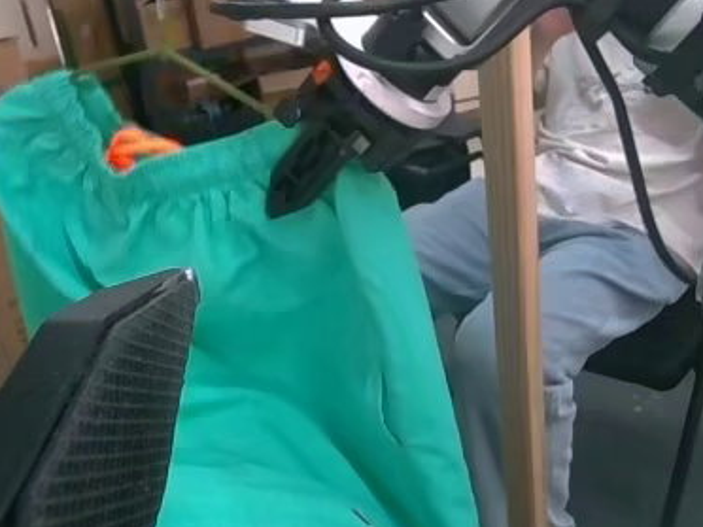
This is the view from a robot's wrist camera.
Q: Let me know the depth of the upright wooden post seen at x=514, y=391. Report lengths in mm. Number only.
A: 673
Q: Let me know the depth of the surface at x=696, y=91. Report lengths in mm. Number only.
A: 304
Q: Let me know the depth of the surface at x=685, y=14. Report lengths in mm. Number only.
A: 284
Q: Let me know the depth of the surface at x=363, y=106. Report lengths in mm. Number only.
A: 347
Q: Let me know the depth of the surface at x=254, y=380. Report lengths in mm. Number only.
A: 436
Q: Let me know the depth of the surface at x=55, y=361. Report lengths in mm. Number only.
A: 75
